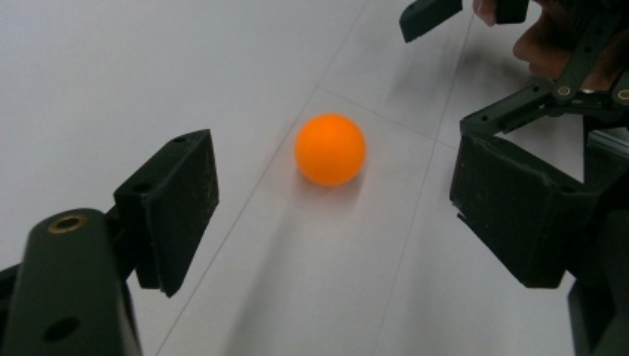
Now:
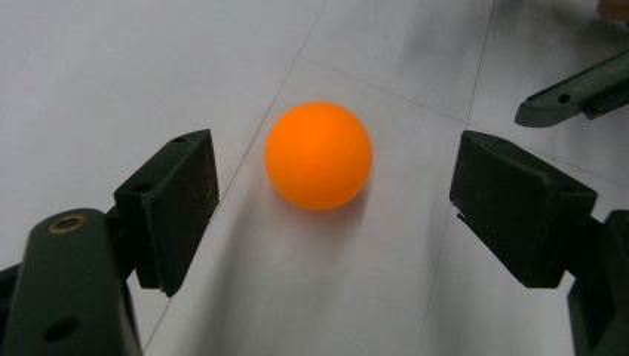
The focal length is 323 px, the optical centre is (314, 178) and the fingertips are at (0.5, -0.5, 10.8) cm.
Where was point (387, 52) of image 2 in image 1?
[380, 88]
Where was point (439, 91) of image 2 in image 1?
[417, 116]
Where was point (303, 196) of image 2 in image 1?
[320, 173]
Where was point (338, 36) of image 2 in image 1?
[346, 75]
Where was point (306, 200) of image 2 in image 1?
[321, 176]
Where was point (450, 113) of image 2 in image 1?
[423, 132]
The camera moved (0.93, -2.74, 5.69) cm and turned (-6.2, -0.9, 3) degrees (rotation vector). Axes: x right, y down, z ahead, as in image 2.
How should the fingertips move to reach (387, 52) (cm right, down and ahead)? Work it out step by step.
Same point in image 1: (380, 88)
Lens distortion: small
With the camera's turn undone = (380, 88) rotated by (6.2, 0.9, -3) degrees = (382, 45)
Parallax in y = 45 - 52 = -7 px, too small to triangulate
Depth by eye ~ 17.2 cm
Right of the camera = (x - centre x) * depth / focal length = (387 - 314) * 17.2 / 323 = 3.9 cm
Down from the camera = (y - centre y) * depth / focal length = (52 - 178) * 17.2 / 323 = -6.7 cm
From the fingertips = (right, down, depth) - fingertips = (3.9, -6.7, 17.2) - (0.5, -0.5, 10.8) = (3.4, -6.2, 6.4) cm
Between the fingers? no
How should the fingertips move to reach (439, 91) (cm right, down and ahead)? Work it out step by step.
Same point in image 1: (417, 116)
Lens distortion: small
With the camera's turn undone = (417, 116) rotated by (6.2, 0.9, -3) degrees = (421, 73)
Parallax in x = 421 - 439 = -18 px
Pixels from centre = 421 - 314 = 107 px
Depth = (focal length * move right - pixels from centre * move ahead) / parallax = (323 * 0.93 - 107 * 5.69) / (-18) = (300.39 - 608.83) / (-18) = -308.44 / (-18) = 17.1 cm
Right of the camera = (x - centre x) * depth / focal length = (439 - 314) * 17.1 / 323 = 6.6 cm
Down from the camera = (y - centre y) * depth / focal length = (91 - 178) * 17.1 / 323 = -4.6 cm
From the fingertips = (right, down, depth) - fingertips = (6.6, -4.6, 17.1) - (0.5, -0.5, 10.8) = (6.1, -4.1, 6.3) cm
Between the fingers? no
